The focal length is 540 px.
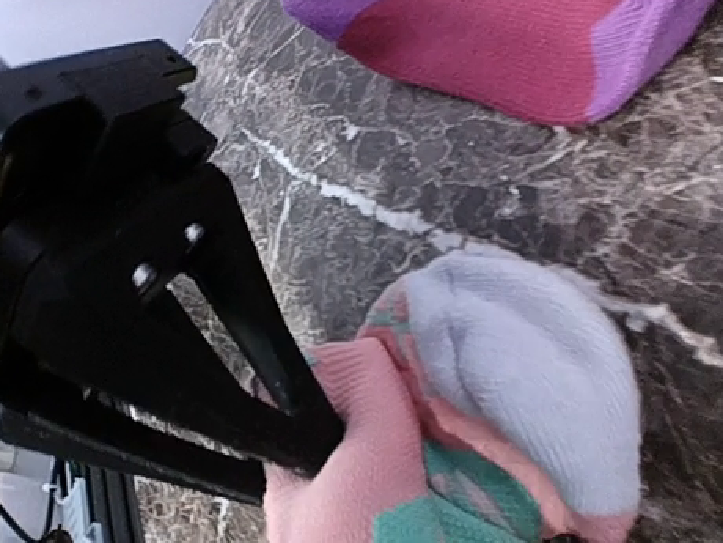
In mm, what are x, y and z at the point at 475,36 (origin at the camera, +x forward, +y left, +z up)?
(149, -35, 70)

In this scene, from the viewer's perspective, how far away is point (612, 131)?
11.0 centimetres

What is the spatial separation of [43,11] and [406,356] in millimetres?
538

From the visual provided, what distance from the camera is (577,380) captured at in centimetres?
9.4

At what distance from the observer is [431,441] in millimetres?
116

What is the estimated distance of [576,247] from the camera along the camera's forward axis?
0.111 meters

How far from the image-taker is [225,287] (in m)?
0.125

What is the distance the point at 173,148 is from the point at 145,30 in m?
0.483

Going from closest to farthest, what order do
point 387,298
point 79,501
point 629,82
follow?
point 629,82 < point 387,298 < point 79,501

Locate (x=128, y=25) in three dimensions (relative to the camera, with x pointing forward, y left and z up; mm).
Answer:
(490, 239, 262)

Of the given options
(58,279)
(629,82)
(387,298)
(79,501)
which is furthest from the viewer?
(79,501)

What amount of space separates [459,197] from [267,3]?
264 mm

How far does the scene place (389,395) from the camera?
12.2 cm

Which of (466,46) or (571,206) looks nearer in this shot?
(571,206)

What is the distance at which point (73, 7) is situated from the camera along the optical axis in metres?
0.451

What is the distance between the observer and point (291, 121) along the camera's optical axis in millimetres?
253

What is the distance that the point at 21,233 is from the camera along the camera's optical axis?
3.07 inches

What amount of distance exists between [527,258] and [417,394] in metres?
0.041

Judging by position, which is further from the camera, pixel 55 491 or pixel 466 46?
pixel 55 491

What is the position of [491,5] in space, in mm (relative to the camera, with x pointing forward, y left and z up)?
(145, -40, 79)

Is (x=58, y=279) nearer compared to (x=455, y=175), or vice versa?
(x=58, y=279)

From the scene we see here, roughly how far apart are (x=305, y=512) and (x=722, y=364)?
0.087 metres
